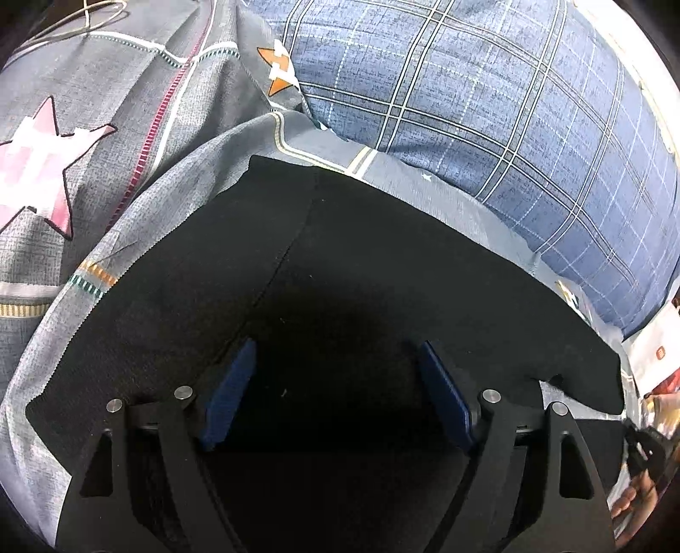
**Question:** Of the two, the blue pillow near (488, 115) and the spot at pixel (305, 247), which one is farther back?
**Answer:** blue pillow near (488, 115)

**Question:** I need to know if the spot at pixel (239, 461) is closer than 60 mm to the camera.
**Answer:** no

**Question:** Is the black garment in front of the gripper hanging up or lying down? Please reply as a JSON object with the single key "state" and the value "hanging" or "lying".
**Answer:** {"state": "lying"}

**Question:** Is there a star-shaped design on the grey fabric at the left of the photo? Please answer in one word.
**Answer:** Yes

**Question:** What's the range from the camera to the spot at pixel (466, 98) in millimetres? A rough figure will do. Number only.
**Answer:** 226

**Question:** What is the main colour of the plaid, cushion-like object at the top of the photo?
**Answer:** The plaid, cushion-like object is mainly blue.

